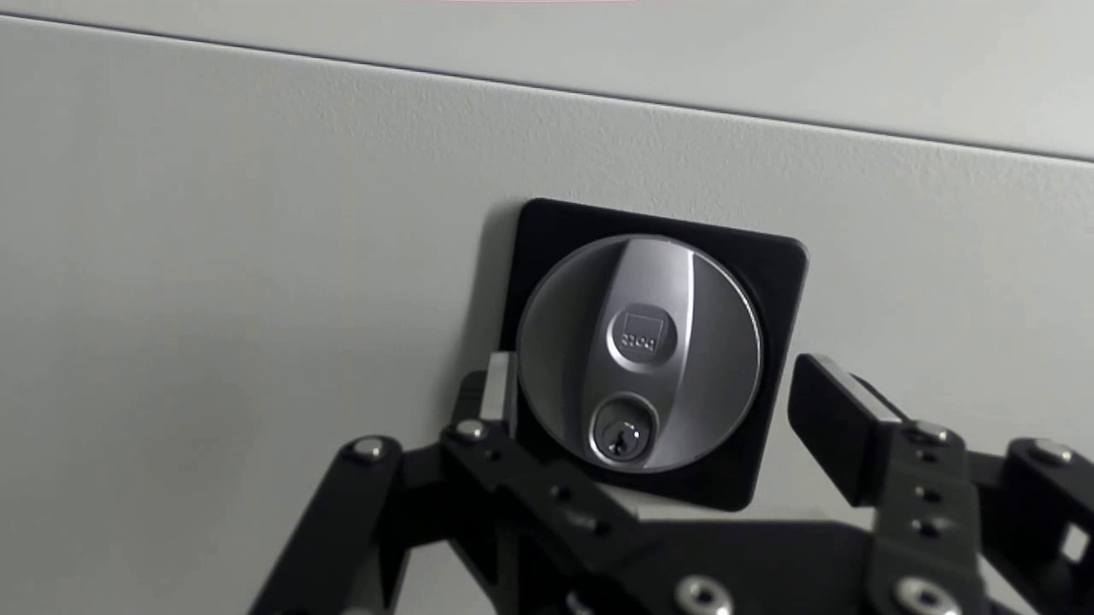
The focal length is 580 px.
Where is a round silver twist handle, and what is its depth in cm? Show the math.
Location: (640, 351)
Endpoints: (640, 235), (640, 472)
Apparent span = 472 − 235 = 237 px
Actual span ≈ 7.2 cm
Depth = focal length × actual span ÷ apparent span = 580 × 7.2 ÷ 237 = 17.6 cm
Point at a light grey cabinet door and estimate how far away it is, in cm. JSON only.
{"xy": [256, 256], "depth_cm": 20.1}
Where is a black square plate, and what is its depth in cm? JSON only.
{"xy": [773, 256], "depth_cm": 17.2}
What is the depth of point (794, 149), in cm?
17.0
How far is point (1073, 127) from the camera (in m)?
0.18
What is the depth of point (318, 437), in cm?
20.6
